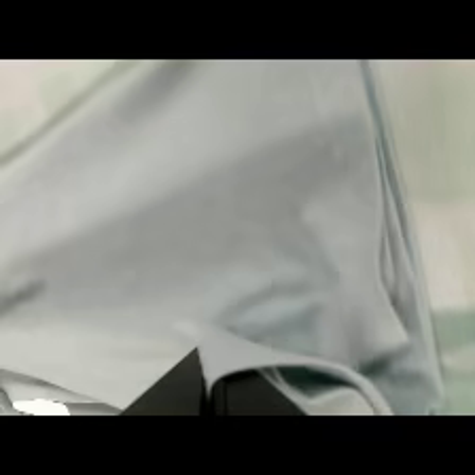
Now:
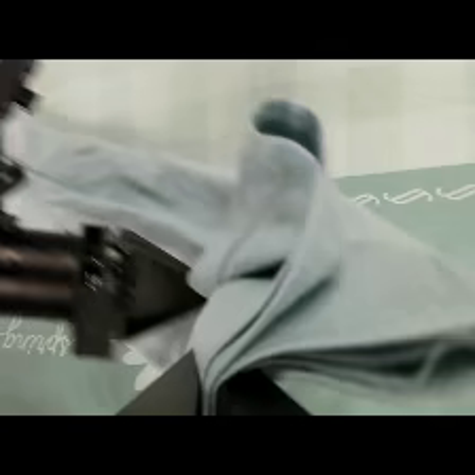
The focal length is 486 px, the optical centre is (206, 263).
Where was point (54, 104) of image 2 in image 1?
out of view
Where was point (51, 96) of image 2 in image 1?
out of view
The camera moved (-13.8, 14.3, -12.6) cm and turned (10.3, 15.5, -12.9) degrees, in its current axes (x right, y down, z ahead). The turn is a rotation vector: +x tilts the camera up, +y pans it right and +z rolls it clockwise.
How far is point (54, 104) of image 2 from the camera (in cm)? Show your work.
Match in image 1: out of view, so can't triangulate
Estimated depth ≈ 50.4 cm
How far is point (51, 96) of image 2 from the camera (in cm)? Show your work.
Match in image 1: out of view, so can't triangulate
Estimated depth ≈ 50.4 cm
